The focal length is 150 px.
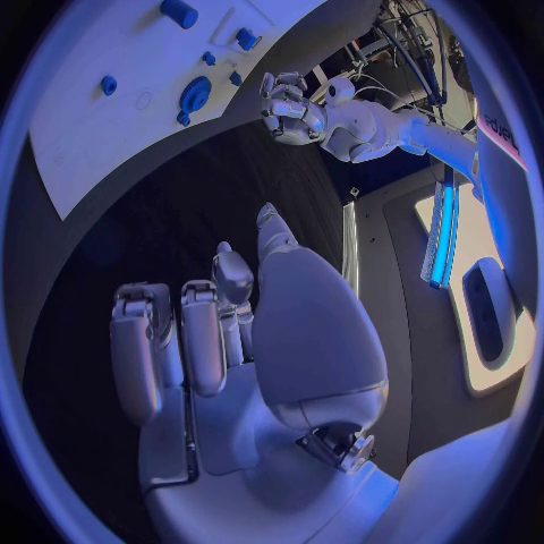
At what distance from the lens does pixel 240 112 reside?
41.0cm

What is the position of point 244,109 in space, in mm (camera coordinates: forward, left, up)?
(403, 82, 446)

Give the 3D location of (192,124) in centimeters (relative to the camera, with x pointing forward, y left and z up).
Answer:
(24.5, 16.4, 25.7)

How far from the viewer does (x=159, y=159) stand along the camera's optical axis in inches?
10.11

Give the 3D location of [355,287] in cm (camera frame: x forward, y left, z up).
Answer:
(160.5, -101.6, -13.8)

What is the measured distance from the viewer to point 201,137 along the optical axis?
353 mm

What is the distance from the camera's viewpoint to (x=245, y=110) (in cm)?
41.5

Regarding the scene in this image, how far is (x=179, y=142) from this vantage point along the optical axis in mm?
279

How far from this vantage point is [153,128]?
160 mm

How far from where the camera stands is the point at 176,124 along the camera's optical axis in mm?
201

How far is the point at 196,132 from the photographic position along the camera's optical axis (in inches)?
12.08

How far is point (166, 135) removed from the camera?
0.201 metres
